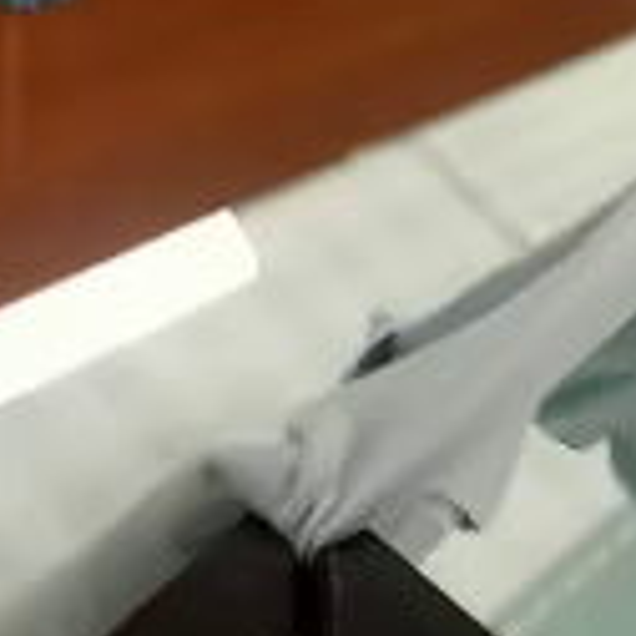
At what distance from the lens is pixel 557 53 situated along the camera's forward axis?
54.46 inches

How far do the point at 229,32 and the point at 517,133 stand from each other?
31.1cm

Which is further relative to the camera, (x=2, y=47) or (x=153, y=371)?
(x=2, y=47)

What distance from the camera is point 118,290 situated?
3.085 ft

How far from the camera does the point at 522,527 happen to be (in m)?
0.871

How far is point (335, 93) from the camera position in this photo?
1222mm

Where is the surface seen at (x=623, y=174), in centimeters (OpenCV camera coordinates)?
(30.6, -14.4, 122.2)

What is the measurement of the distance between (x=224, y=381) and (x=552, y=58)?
669 mm

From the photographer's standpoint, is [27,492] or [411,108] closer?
[27,492]

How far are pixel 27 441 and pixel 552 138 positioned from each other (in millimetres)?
656

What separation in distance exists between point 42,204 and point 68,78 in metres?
0.185

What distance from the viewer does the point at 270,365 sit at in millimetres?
922

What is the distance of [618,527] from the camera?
2.920ft

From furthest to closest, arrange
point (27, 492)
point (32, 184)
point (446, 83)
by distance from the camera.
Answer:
point (446, 83)
point (32, 184)
point (27, 492)

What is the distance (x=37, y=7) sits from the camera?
119.5cm

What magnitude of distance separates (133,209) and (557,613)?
47.8 centimetres

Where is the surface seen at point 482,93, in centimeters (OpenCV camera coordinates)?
(17.3, -23.7, 128.8)

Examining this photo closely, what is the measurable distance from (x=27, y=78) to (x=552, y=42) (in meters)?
0.608

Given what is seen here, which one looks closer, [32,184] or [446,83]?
[32,184]

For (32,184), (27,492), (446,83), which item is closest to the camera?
(27,492)

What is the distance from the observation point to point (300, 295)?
3.227 ft

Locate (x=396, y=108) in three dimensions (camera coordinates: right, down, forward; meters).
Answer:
(0.079, -0.211, 1.228)

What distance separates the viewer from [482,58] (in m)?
1.335
